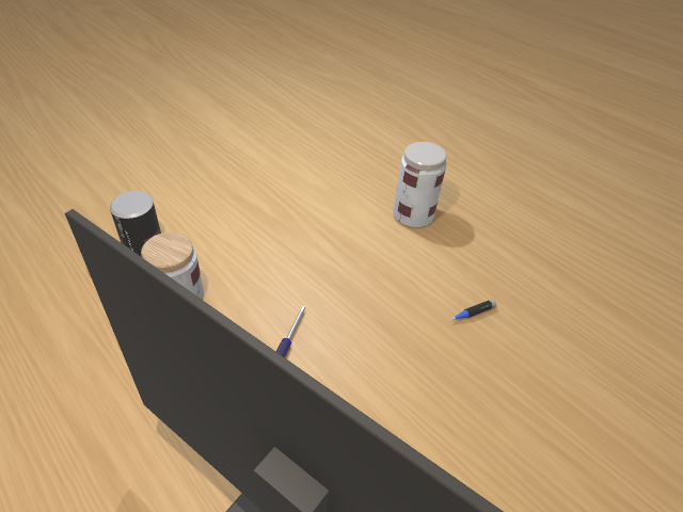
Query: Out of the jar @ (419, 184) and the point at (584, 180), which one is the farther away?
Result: point at (584, 180)
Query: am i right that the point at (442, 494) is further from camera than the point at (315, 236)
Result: No
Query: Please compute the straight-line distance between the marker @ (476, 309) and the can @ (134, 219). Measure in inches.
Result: 23.3
